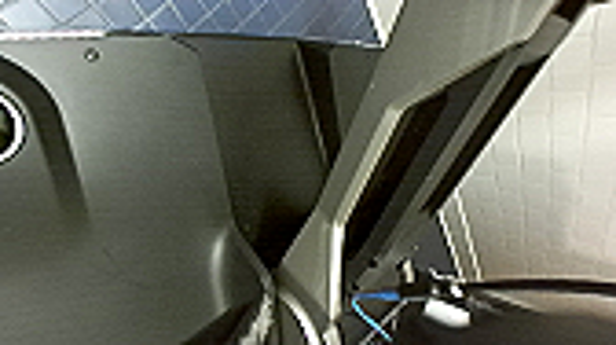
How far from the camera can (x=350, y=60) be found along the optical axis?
0.46 m

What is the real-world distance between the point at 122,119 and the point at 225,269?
0.17 metres

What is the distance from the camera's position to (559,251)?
4.229 feet

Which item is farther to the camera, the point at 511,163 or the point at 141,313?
the point at 511,163

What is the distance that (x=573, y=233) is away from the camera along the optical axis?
117.5 centimetres

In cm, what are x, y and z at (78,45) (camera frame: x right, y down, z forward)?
(-16.9, -10.2, 24.6)

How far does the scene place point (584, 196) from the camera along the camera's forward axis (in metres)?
1.03

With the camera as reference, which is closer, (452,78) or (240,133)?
(452,78)

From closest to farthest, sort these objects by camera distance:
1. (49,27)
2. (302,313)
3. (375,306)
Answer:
(302,313) → (375,306) → (49,27)

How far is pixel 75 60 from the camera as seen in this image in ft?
0.81

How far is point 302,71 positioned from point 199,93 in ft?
0.59

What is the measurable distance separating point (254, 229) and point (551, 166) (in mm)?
1041

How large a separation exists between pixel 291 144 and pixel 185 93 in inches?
6.30

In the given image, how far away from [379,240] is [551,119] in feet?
2.97

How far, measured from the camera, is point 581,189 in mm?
1016

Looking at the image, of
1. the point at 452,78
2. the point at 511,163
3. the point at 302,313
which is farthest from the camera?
the point at 511,163

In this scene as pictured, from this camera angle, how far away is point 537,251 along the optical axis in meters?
1.36

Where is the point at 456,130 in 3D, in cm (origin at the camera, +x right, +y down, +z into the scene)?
(10.0, -3.4, 21.6)

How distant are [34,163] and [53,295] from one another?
3.80 inches

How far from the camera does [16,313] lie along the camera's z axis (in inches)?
8.88

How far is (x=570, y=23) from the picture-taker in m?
0.22

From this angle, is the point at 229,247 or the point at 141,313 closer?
the point at 141,313

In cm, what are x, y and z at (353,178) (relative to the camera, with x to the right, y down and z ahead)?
(4.1, -0.3, 26.6)
